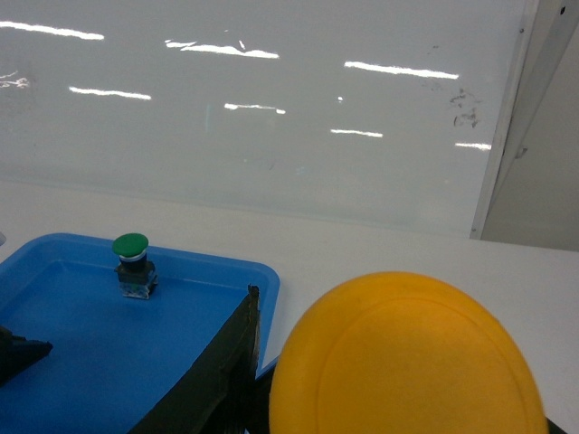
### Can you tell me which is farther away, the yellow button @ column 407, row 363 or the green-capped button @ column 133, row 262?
I'd go with the green-capped button.

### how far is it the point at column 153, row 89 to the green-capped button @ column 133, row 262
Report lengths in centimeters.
approx 33.7 cm

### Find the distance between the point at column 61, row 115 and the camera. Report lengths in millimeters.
I'd estimate 625 mm.

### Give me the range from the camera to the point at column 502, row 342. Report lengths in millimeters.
The point at column 502, row 342 sits about 66 mm away.

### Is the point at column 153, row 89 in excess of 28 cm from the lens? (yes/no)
Yes.

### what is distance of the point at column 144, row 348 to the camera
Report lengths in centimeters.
The depth is 38.5 cm.

